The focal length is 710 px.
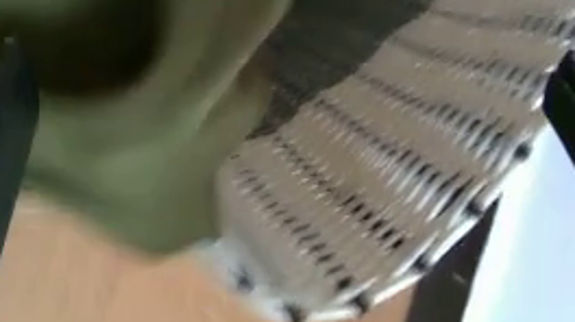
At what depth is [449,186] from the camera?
14.80 inches

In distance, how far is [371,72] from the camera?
0.467 m

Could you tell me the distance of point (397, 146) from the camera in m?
0.420

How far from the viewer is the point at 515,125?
1.193 ft

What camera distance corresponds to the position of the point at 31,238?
67.0 centimetres

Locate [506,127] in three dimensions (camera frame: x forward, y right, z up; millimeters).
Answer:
(368, 111, 18)

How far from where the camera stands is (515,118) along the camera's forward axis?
1.204 ft

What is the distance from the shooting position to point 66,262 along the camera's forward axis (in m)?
0.693

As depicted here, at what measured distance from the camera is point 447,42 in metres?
0.443

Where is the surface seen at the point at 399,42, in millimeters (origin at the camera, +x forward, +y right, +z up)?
(468, 73, 78)

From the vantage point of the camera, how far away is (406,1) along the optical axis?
18.96 inches

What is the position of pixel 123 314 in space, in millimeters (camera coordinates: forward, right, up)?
(741, -173, -160)
